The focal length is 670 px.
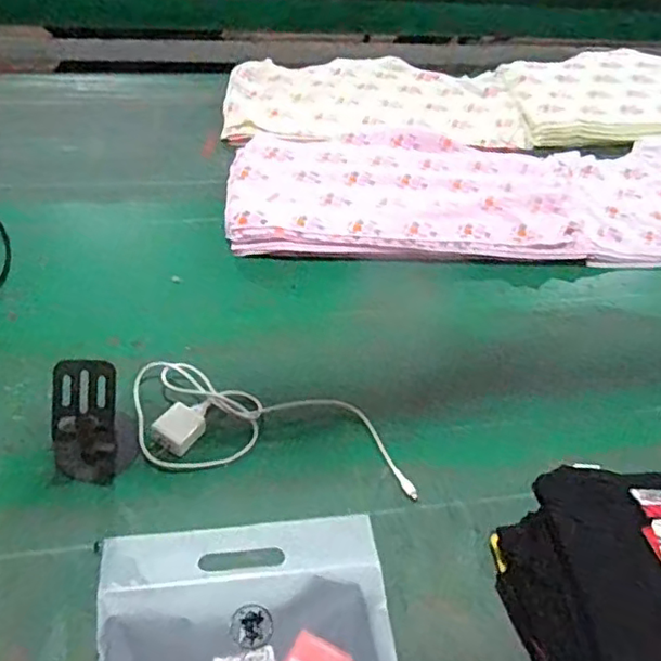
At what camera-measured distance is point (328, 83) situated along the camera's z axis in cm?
115.1

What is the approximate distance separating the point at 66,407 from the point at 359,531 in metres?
0.300

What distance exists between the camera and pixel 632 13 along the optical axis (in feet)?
6.123

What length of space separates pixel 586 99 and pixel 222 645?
1.029 meters

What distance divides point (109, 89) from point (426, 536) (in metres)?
0.905

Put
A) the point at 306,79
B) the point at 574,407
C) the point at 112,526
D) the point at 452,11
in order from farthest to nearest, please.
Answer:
the point at 452,11
the point at 306,79
the point at 574,407
the point at 112,526

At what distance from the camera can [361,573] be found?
0.602 metres

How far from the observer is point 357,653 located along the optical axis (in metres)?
0.547

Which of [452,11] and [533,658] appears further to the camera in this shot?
[452,11]

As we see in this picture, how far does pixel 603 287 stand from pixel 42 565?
29.17 inches

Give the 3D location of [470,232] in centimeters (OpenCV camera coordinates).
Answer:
(19.0, -13.3, 90.1)

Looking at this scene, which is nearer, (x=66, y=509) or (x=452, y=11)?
(x=66, y=509)

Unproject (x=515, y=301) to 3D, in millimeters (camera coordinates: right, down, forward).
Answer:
(242, -38, 874)

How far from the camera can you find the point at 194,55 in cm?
117.7

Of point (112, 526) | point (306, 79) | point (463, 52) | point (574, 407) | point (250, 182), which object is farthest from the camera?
point (463, 52)

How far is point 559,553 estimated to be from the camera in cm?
56.1

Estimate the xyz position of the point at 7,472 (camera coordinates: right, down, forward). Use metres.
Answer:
(-0.318, 0.140, 0.656)

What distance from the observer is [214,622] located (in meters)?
0.555

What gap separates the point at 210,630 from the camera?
550 mm

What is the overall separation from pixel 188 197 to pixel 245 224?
14.1 cm

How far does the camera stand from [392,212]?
90.9 cm

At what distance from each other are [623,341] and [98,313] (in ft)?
2.144
